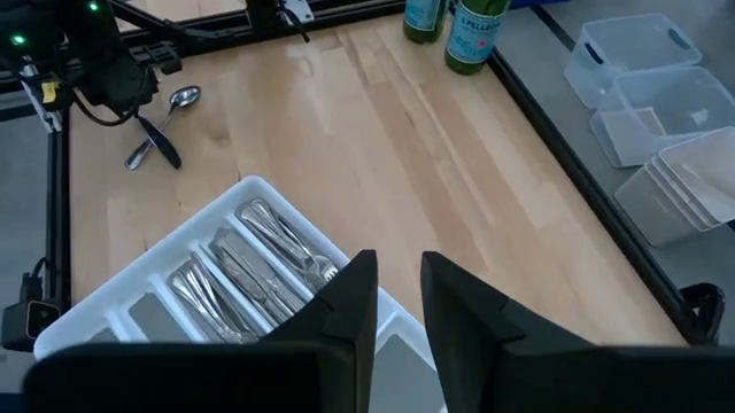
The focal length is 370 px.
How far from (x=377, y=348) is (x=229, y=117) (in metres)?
0.44

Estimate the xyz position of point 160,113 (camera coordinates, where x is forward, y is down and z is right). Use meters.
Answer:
(0.620, -0.158, -0.349)

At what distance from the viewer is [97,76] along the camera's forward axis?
465 mm

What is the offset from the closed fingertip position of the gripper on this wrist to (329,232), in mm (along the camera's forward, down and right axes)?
(417, 17, -66)

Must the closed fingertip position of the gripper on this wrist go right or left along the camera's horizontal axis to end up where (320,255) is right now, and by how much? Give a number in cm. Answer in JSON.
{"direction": "left", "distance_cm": 7.2}

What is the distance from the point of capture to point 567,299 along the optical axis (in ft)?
1.61

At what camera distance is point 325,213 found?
1.771ft

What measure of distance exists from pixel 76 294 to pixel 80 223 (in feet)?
0.35

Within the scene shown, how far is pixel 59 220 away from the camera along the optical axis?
0.52 meters

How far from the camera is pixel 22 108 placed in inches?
23.95

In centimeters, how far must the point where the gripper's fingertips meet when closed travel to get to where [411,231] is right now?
42.5

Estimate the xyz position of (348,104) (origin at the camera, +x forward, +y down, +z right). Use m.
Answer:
(0.641, -0.176, -0.034)

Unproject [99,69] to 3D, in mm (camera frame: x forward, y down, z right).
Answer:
(464, -174, -339)

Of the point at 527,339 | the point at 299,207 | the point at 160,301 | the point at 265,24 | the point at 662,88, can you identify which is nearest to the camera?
the point at 527,339

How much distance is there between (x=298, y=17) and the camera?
27.62 inches

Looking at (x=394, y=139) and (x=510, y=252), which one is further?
(x=394, y=139)

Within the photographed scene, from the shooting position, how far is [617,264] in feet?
1.69

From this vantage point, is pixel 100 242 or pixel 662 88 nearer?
pixel 100 242

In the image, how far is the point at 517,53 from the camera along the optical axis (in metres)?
1.89

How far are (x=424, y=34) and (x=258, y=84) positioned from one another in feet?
1.05

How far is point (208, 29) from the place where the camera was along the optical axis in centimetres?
71.3

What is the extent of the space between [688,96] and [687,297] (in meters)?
1.68

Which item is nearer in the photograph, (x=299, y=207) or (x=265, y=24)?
(x=299, y=207)

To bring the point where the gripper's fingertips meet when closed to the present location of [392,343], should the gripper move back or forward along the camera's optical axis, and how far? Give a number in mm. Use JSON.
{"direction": "forward", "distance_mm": 344}

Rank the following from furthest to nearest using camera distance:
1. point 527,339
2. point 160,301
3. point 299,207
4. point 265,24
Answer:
1. point 265,24
2. point 299,207
3. point 160,301
4. point 527,339

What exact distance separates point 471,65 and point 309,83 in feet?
0.95

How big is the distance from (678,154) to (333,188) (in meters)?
1.42
